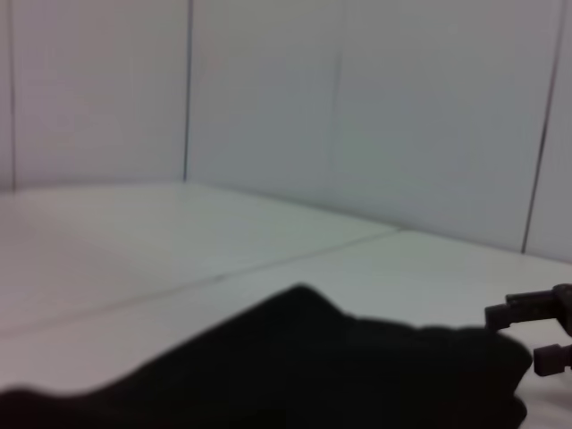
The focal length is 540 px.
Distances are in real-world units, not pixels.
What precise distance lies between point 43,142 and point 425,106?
676 mm

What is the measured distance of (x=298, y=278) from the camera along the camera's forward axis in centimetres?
61.8

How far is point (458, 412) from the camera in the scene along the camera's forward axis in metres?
0.355

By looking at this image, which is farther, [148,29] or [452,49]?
[148,29]

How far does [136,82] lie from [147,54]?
0.060m

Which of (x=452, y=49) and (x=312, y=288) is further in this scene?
(x=452, y=49)

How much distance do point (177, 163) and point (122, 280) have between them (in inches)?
25.95

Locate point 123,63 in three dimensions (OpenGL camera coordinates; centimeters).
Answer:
(-30.2, 30.0, -106.3)

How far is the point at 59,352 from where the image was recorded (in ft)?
1.318

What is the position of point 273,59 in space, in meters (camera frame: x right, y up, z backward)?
(-0.013, 0.302, -1.040)

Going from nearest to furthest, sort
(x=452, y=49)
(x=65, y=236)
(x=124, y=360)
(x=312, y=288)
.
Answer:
1. (x=124, y=360)
2. (x=312, y=288)
3. (x=65, y=236)
4. (x=452, y=49)

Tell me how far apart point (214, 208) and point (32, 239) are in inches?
13.00

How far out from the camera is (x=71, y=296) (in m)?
0.510

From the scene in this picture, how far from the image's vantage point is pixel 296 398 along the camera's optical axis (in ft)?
1.162

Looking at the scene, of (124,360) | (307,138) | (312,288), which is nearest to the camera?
(124,360)

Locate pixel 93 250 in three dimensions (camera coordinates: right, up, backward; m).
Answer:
(-0.223, -0.040, -0.655)

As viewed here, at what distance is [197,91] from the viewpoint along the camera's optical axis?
3.813 ft

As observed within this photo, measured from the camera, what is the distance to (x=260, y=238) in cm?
77.8

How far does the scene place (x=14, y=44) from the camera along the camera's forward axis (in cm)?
93.1

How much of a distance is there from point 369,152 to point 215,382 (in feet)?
2.173

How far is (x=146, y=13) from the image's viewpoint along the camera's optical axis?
1070 mm

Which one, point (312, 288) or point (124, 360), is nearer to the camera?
point (124, 360)

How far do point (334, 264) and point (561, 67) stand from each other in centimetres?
42.4
